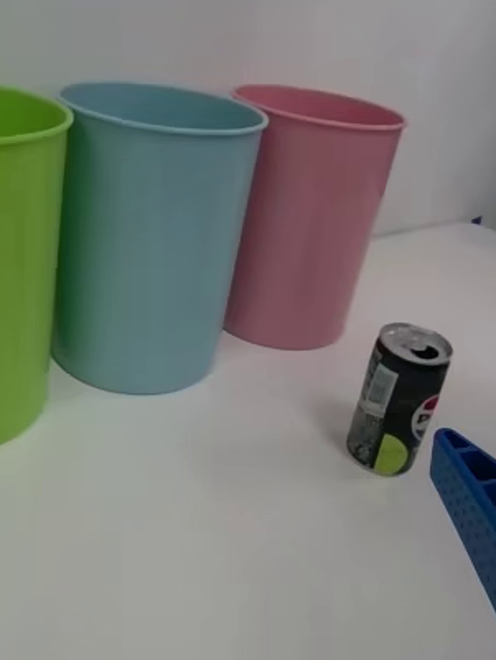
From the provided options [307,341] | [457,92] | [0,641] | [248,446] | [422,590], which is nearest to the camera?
[0,641]

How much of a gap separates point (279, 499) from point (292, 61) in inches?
18.24

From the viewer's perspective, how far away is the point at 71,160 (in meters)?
0.44

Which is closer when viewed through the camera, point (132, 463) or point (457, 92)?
point (132, 463)

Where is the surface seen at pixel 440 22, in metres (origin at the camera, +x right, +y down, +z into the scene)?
(0.246, -0.393, 0.809)

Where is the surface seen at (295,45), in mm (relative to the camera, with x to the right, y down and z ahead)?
(51, -304, 671)

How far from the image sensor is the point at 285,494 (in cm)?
45.9

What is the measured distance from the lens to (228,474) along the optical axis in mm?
465

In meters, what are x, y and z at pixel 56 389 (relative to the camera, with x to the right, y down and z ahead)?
(-0.152, 0.047, 0.510)

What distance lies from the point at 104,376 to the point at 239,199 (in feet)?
0.57

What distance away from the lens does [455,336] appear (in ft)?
2.29

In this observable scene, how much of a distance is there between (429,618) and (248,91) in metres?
0.48

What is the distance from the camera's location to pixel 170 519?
1.371 feet

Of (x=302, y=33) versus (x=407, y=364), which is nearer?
(x=407, y=364)

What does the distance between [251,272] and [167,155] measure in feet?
0.65

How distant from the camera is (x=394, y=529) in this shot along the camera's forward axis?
0.45 metres

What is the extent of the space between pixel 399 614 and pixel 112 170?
1.068ft

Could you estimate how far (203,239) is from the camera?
0.47 m

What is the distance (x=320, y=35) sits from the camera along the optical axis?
2.251 feet

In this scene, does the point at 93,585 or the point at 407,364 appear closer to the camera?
the point at 93,585

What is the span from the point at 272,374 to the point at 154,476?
0.580 feet

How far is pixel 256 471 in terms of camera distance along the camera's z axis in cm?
47.3

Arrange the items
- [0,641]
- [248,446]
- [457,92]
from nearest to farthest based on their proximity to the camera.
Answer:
[0,641]
[248,446]
[457,92]
